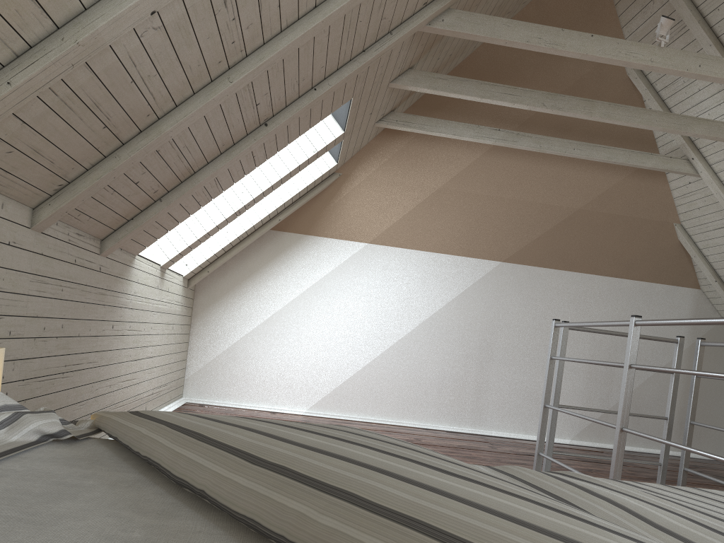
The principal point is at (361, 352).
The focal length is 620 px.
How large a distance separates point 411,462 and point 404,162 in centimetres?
390

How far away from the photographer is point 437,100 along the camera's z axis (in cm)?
390

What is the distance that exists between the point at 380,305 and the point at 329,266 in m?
0.47

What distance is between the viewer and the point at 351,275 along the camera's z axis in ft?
14.8

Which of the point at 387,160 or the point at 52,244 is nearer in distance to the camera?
the point at 52,244

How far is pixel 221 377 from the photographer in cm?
445

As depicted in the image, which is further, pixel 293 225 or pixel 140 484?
pixel 293 225

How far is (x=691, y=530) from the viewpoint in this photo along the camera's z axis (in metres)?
0.55

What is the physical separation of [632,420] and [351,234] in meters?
2.57

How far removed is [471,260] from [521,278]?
1.32 ft

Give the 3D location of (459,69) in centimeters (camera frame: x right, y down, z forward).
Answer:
(59, -172, 379)

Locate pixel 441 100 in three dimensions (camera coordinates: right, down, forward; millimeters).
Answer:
(500, -1580, 3905)

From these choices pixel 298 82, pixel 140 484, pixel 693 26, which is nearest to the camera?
pixel 140 484

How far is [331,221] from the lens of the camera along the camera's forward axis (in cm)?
441

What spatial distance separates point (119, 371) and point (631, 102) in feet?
11.3

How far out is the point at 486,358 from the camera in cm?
464

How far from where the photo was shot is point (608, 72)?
3.81 meters

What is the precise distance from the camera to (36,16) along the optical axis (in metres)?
1.09

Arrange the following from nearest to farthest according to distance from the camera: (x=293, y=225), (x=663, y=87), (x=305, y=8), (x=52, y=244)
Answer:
(x=305, y=8) < (x=52, y=244) < (x=663, y=87) < (x=293, y=225)

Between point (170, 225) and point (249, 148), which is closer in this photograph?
point (249, 148)

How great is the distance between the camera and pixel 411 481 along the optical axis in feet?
1.44

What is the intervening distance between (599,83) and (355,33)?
7.56 feet

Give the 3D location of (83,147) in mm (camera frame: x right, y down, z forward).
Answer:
(-722, -530, 1609)
